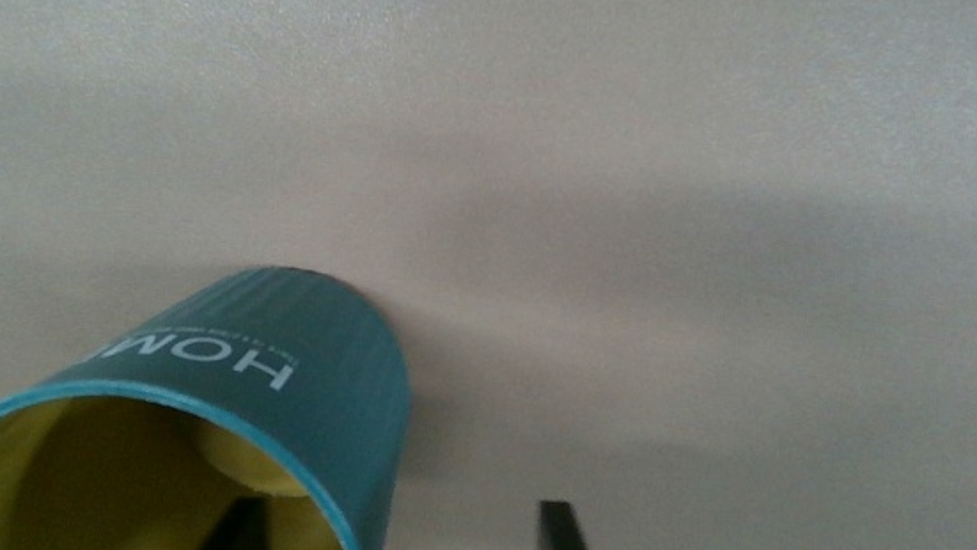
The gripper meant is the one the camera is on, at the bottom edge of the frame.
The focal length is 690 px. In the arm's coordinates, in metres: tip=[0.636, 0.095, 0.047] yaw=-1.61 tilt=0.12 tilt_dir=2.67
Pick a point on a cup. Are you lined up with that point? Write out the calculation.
Cup: at (84, 485)
Spot straight below the gripper: (424, 440)
Gap right in the image ≈ -0.078 m
Gap up in the image ≈ 0.012 m (measured parallel to the ground, though from here the point appears below the landing spot)
Image right, in the arm's axes = (cos(yaw), sin(yaw)) = (cos(-1.61), sin(-1.61)) = (-0.039, -0.999)
Image up, in the arm's axes = (-sin(yaw), cos(yaw)) = (0.999, -0.039)
Move = gap right × image right + gap up × image up = -0.078 × (-0.039, -0.999) + 0.012 × (0.999, -0.039) = (0.015, 0.077) m
Target = tip + move = (0.636, 0.095) + (0.015, 0.077) = (0.651, 0.172) m
Length of the move = √(0.015² + 0.077²) = 0.078 m
Lined up (within 0.02 m)? 0.078 ≥ 0.02, so no
